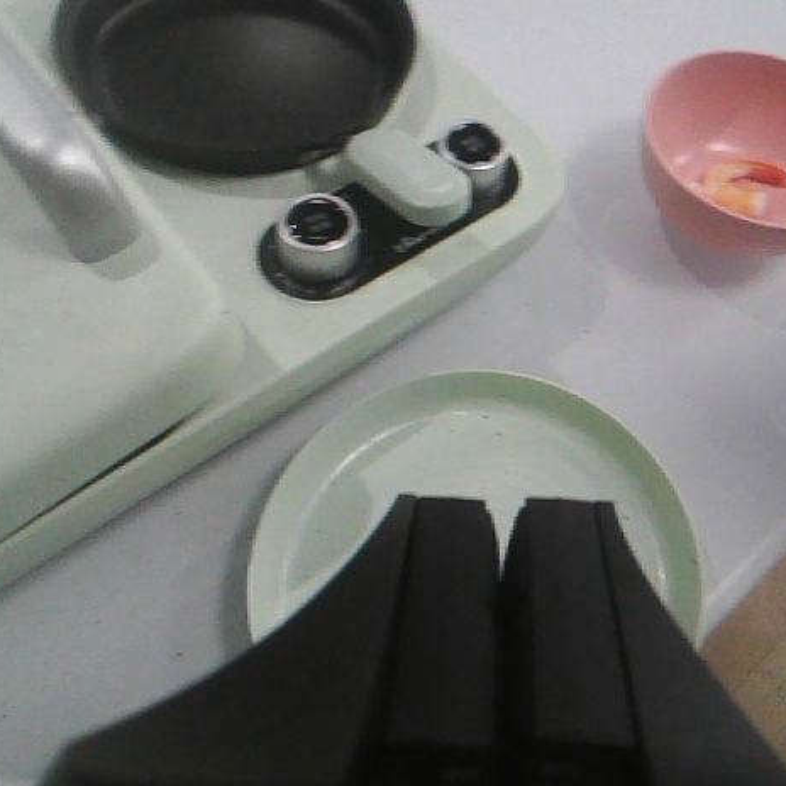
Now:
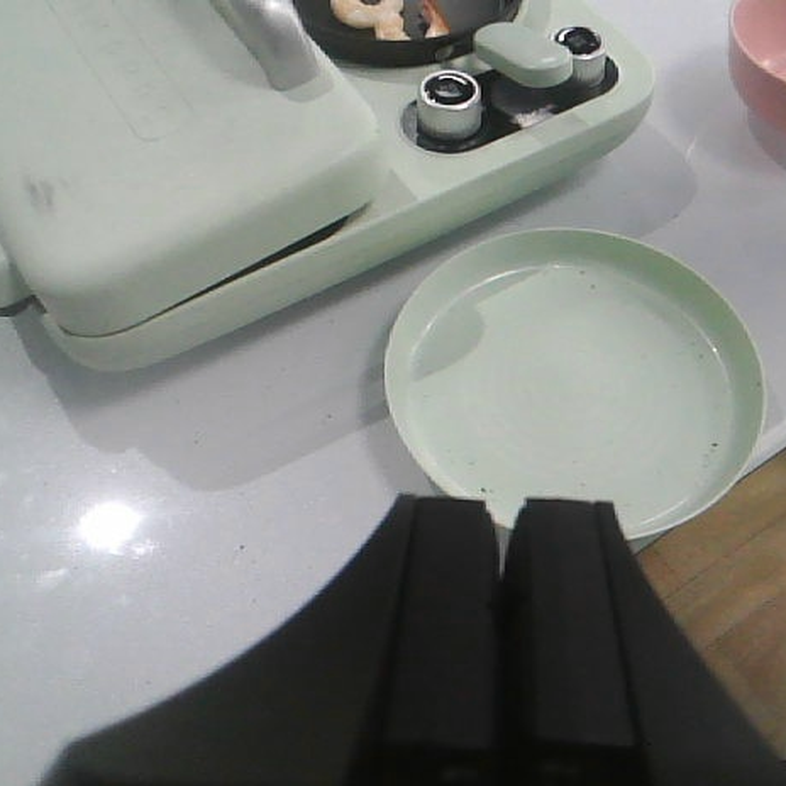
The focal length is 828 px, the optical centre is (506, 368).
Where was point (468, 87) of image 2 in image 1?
[341, 216]
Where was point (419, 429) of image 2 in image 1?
hidden
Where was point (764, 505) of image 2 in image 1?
hidden
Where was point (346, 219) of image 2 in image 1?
[189, 407]
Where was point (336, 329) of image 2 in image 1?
[184, 520]
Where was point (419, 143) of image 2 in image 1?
[282, 286]
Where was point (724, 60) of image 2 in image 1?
[628, 129]
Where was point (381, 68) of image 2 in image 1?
[229, 177]
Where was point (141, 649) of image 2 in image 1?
out of view
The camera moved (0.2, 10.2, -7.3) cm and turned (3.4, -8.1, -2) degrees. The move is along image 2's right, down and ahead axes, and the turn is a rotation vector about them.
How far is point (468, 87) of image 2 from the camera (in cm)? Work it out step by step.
In image 1: (341, 216)
Lens distortion: small
Without the rotation = (341, 216) rotated by (-3.4, 8.1, 2) degrees = (465, 265)
Disparity in y = 265 - 87 = 178 px
Pixels from centre = 265 - 368 = -103 px
Depth = (focal length * move down - pixels from centre * move ahead) / disparity = (828 * 10.2 - (-103) * (-7.3)) / 178 = (8445.6 - 751.9) / 178 = 7693.7 / 178 = 43.2 cm
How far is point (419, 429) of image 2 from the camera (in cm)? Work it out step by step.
In image 1: hidden, so can't triangulate
Estimated depth ~ 39.7 cm
